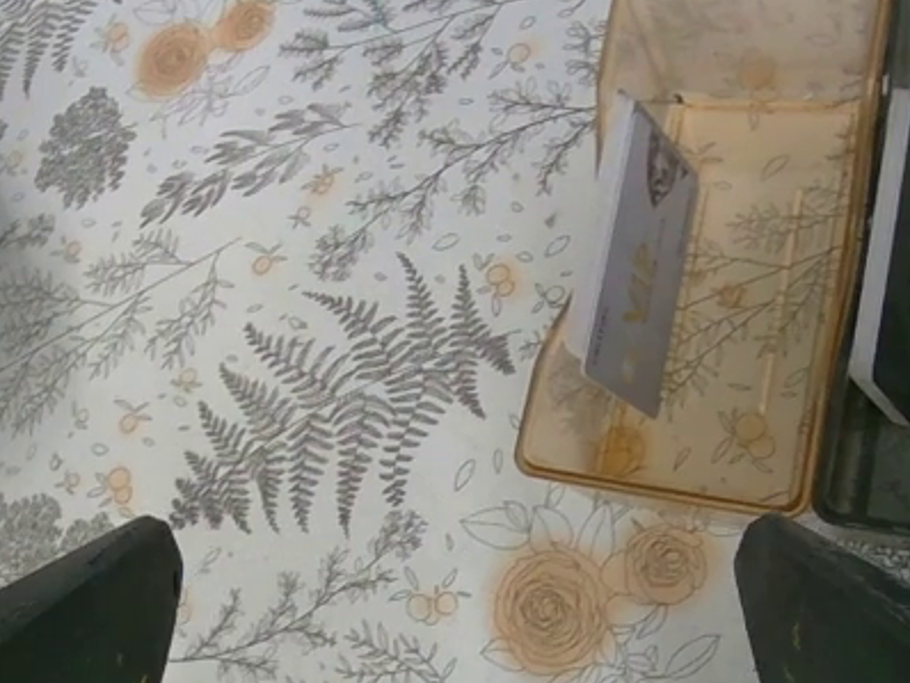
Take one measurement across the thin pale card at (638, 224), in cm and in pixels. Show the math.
Real size ≈ 8.8 cm
Edge pixels: (610, 391), (656, 123)
Size in pixels = √((656 − 610)² + (391 − 123)²) = 272 px
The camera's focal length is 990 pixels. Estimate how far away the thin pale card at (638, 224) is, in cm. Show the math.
Depth = focal length × real size ÷ size in pixels = 990 × 8.8 ÷ 272 = 32.0 cm
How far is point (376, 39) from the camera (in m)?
0.42
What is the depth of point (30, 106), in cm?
49.0
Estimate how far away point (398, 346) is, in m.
0.38
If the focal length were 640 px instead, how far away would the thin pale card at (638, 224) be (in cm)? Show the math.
Depth = focal length × real size ÷ size in pixels = 640 × 8.8 ÷ 272 = 20.7 cm
